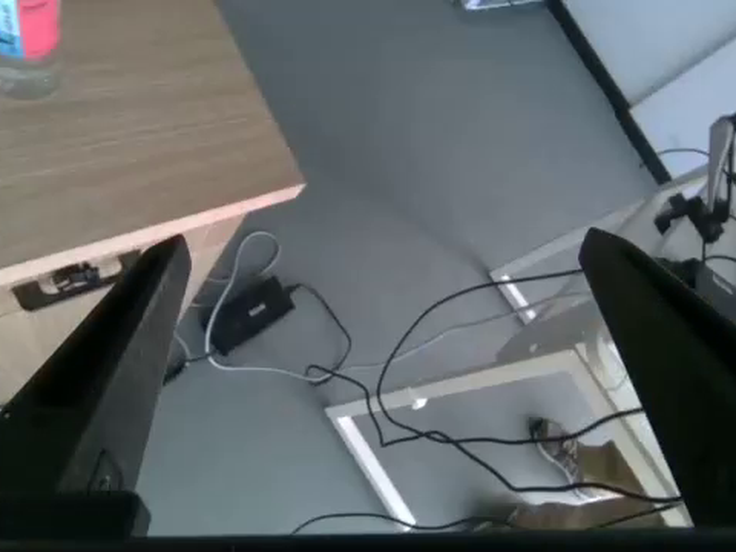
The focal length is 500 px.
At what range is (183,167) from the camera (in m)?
0.397

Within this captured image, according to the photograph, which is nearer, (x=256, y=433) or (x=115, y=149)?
(x=115, y=149)

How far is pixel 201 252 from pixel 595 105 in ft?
7.278

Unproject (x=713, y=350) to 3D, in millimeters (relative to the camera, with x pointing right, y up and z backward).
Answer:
(57, -12, -85)

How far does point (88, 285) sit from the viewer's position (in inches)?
16.49

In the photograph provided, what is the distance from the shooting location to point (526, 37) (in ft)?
7.138

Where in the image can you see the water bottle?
(11, 34)

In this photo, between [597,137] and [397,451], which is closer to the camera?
[397,451]

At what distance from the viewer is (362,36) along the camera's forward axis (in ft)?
5.556

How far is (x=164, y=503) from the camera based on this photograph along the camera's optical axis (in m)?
0.932

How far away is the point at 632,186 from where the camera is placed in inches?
85.15

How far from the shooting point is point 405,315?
1378 millimetres

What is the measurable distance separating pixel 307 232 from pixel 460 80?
949 millimetres

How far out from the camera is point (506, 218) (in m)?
1.715

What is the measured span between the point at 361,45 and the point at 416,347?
103.1 centimetres

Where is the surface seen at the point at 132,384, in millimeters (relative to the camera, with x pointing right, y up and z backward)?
(-40, -18, -83)

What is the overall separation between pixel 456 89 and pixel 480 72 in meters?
0.183

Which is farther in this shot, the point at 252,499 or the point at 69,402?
the point at 252,499
